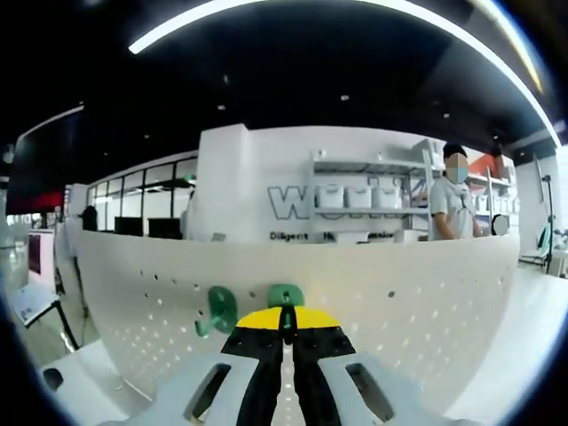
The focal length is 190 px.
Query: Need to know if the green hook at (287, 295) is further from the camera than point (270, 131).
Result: no
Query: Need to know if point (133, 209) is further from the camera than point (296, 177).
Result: yes
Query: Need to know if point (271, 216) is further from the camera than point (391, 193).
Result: yes
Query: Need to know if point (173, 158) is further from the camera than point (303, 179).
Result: yes
